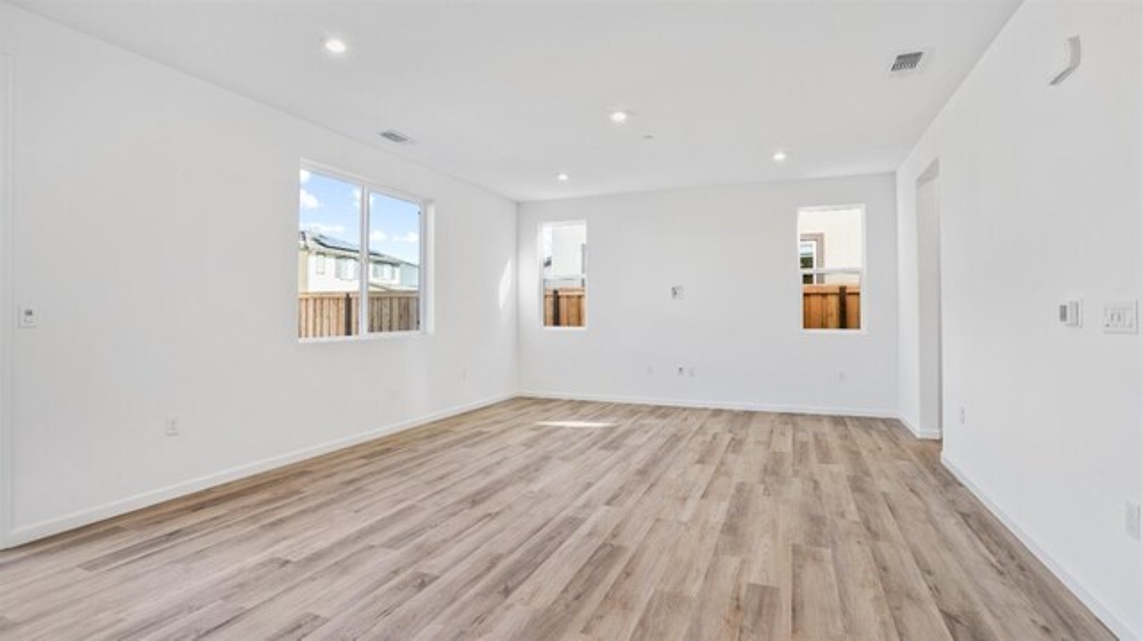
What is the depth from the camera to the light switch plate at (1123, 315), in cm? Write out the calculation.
Edge pixels: (1103, 317), (1139, 317)
Physical size across the view ≈ 12.2 cm
Size in pixels = 1139 - 1103 = 36 px
Focal length ≈ 560 px
Distance = focal length × physical size / size in pixels = 560 × 12.2 / 36 = 189.8 cm
